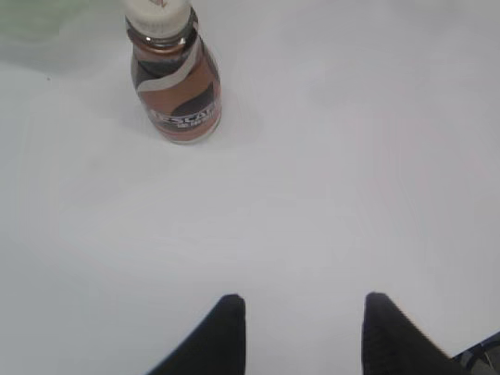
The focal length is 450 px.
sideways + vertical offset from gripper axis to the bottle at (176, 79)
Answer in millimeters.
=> The sideways and vertical offset from the gripper's axis to the bottle at (176, 79) is 77 millimeters left and 46 millimeters up.
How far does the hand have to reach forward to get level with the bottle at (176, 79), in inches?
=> Looks like 7 inches.
